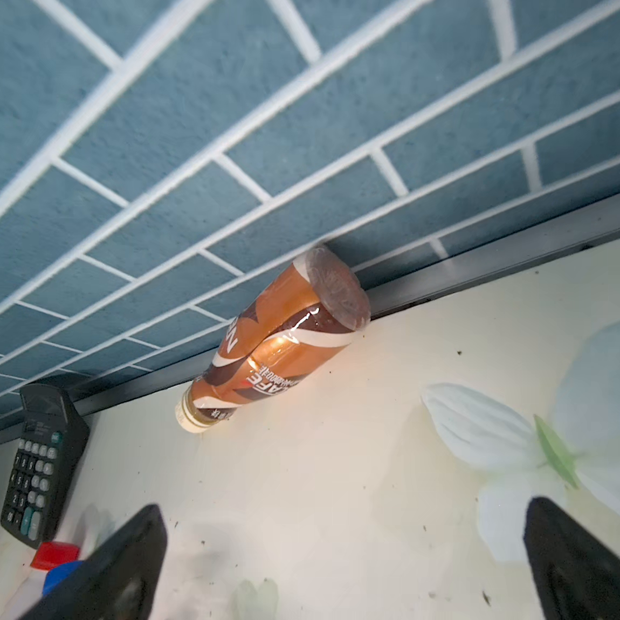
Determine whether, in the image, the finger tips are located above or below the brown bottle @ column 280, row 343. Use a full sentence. In the image, the finger tips are below the brown bottle @ column 280, row 343.
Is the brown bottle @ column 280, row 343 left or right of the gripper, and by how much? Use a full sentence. Laterally, the brown bottle @ column 280, row 343 lies away from the gripper tips by 1.3 inches to the left.
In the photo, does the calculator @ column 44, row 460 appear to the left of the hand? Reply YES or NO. YES.
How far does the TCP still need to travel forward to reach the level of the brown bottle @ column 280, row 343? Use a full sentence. Looking down the gripper's axis, the fingertips are behind the brown bottle @ column 280, row 343 by 4.7 inches.
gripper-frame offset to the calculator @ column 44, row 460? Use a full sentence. In the end effector's own frame, reaching the calculator @ column 44, row 460 takes a move of 12.2 inches to the left, 8.5 inches down and 8.6 inches forward.
